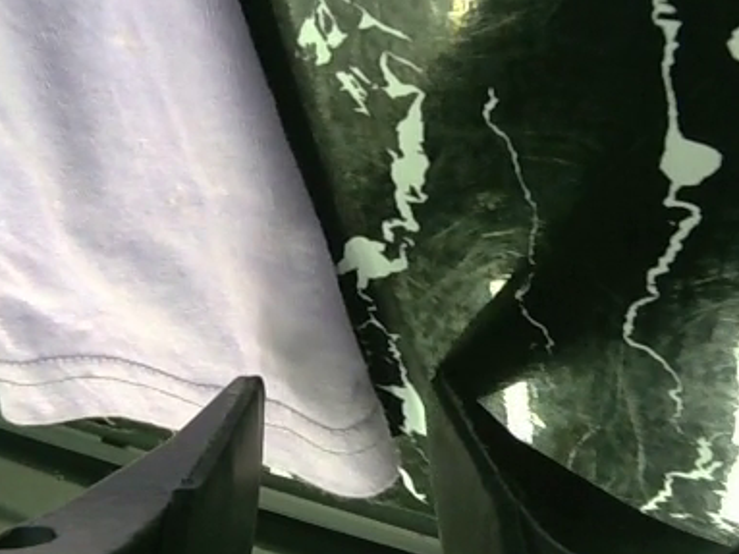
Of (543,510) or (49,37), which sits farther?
(49,37)

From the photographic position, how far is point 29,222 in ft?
0.517

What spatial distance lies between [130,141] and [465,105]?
6.1cm

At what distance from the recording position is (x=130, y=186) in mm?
139

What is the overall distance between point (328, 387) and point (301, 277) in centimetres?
2.7

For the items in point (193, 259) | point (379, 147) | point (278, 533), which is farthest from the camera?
point (278, 533)

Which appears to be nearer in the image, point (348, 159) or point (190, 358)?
point (348, 159)

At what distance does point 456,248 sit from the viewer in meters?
0.125

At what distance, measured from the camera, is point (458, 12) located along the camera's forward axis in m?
0.100

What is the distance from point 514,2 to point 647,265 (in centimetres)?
4.3

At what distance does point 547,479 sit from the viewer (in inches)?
3.69

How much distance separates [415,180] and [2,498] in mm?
283

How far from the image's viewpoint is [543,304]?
12.4 centimetres

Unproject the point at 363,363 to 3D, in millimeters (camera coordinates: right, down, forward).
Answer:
(-1, 17, 152)

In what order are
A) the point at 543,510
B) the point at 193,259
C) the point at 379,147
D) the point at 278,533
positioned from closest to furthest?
the point at 543,510, the point at 379,147, the point at 193,259, the point at 278,533

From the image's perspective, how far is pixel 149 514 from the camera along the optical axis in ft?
0.265

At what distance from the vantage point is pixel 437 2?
3.94 inches

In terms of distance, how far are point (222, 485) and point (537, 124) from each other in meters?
0.065

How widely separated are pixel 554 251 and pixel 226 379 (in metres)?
0.080

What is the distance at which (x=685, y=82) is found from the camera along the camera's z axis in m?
0.093

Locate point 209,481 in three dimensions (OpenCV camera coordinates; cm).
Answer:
(-2.0, 2.6, 9.3)

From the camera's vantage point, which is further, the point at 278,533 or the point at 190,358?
the point at 278,533

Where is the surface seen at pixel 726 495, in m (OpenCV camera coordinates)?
(0.063, 0.039, 0.134)
